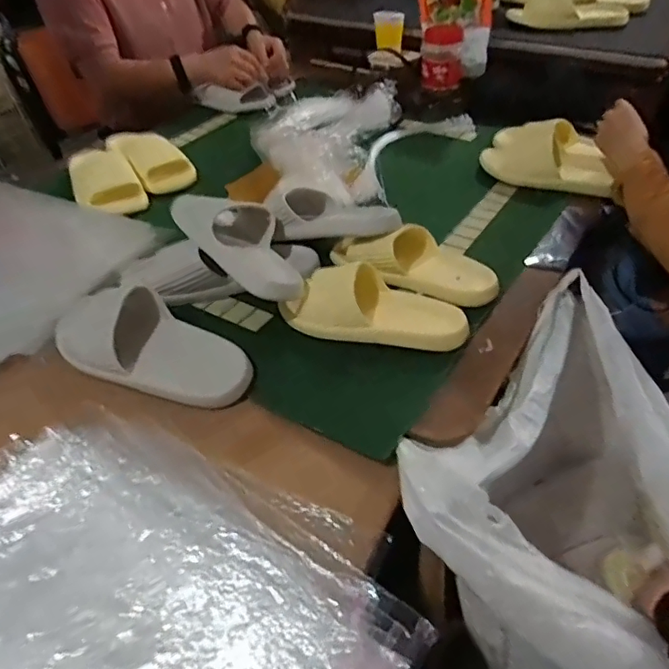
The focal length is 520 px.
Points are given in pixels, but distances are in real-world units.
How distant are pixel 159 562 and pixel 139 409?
8.30 inches

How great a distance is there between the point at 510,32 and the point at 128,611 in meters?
1.420

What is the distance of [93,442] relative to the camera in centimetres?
54.3

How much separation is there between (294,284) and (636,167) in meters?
0.577

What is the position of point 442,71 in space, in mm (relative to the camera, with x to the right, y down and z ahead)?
(259, -626, 1264)

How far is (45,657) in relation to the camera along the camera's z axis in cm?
40.1

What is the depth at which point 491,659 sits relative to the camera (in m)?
0.544

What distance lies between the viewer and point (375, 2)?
1.952 m

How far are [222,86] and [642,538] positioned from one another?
124.8 cm

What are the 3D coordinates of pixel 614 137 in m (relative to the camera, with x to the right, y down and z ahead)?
(0.471, -0.331, 0.870)

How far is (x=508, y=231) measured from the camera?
2.569 feet

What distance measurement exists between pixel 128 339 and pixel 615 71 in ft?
3.833

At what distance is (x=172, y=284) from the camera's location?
27.58 inches

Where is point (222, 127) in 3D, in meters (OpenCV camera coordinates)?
(-0.258, -0.479, 1.252)

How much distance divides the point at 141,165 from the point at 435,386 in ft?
2.347

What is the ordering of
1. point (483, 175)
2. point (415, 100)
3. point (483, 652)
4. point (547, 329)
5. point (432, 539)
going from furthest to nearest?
point (415, 100), point (483, 175), point (547, 329), point (483, 652), point (432, 539)

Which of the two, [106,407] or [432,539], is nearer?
[432,539]

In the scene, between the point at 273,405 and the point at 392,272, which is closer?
the point at 273,405

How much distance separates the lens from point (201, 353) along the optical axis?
635 millimetres

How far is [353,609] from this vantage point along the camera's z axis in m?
0.418

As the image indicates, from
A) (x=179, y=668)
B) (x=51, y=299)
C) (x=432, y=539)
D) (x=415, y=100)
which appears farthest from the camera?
(x=415, y=100)

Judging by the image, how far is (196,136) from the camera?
1.226 meters

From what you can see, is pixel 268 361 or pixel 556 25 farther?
pixel 556 25
